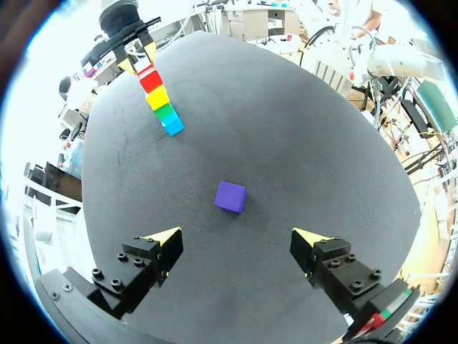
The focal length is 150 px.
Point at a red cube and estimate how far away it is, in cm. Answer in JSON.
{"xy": [150, 79], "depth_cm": 16.0}
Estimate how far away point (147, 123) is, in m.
0.278
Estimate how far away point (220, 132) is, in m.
0.242
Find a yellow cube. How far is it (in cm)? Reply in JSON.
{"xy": [156, 98], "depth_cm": 18.5}
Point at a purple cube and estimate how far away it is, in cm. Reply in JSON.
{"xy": [231, 195], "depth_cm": 17.3}
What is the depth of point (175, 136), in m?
0.252
